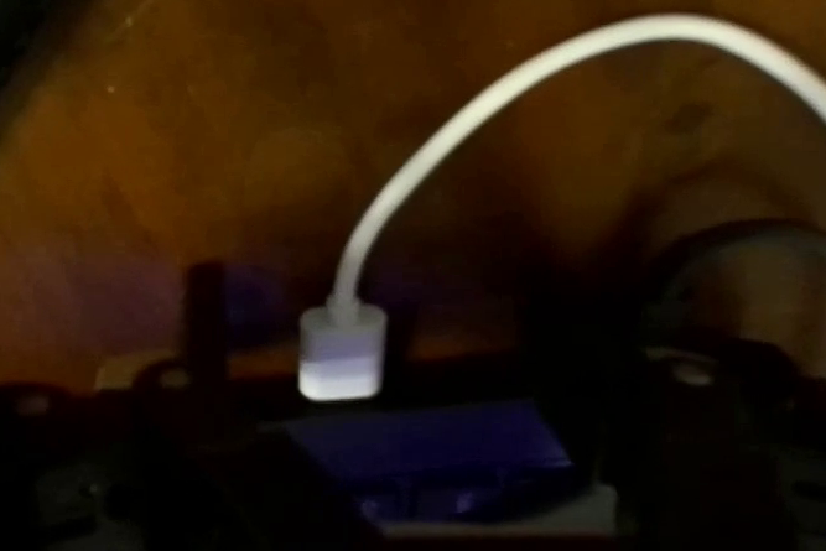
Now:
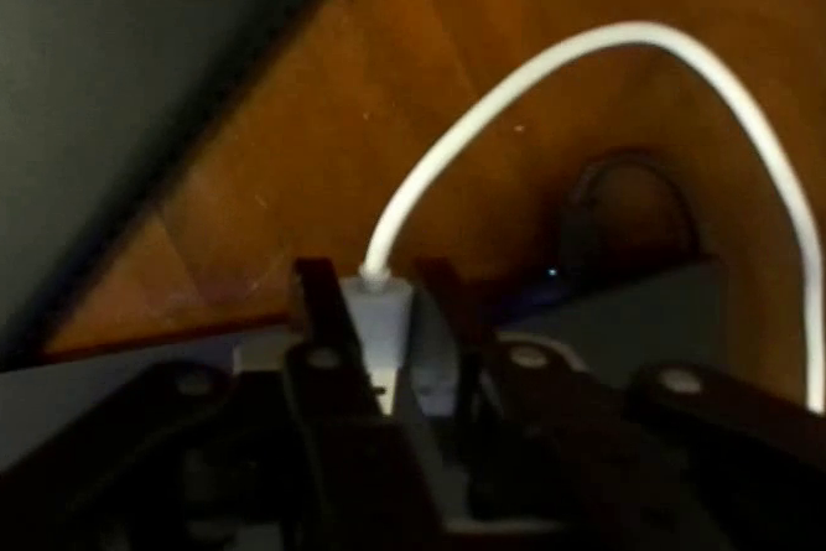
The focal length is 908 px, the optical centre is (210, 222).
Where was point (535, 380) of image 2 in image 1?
on the gripper
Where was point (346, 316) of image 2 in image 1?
on the gripper
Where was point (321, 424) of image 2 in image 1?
on the gripper
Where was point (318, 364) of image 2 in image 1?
on the gripper
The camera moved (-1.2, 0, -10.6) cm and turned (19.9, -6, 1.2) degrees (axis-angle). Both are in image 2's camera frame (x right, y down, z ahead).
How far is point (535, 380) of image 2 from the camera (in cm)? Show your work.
In image 1: it moves with the camera, so can't triangulate
Depth ≈ 12.3 cm
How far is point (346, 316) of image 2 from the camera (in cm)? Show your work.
In image 1: it moves with the camera, so can't triangulate
Depth ≈ 14.4 cm
